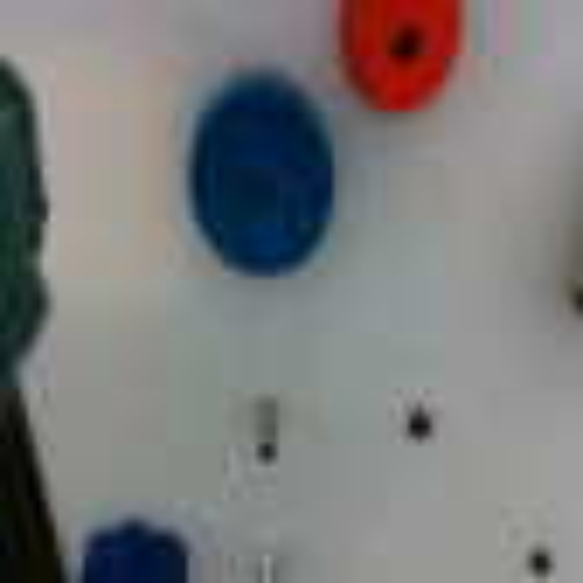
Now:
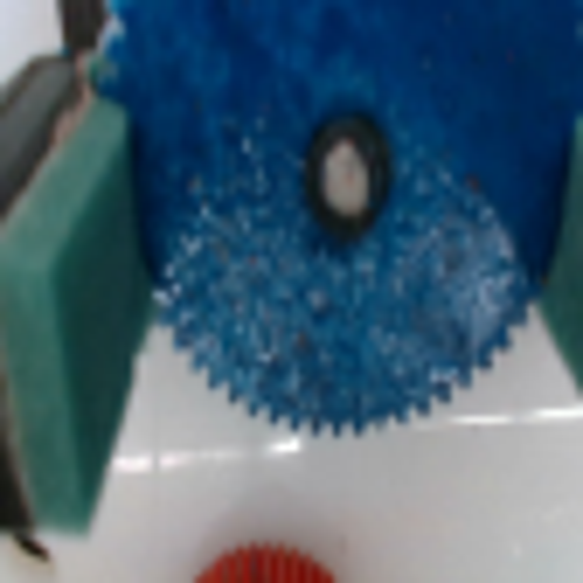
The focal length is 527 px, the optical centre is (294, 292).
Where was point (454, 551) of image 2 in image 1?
out of view
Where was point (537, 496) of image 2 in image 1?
out of view
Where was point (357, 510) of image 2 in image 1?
out of view
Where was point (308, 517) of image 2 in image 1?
out of view
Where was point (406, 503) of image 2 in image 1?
out of view
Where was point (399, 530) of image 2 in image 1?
out of view
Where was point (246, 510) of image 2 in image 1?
out of view
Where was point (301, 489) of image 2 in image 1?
out of view
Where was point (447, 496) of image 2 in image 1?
out of view
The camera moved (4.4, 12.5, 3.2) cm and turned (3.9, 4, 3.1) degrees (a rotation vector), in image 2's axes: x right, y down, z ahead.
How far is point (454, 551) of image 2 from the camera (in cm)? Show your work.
Same point in image 1: out of view, so can't triangulate
Depth by eye: about 35.6 cm
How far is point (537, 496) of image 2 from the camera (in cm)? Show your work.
Same point in image 1: out of view, so can't triangulate
Depth by eye: about 34.4 cm
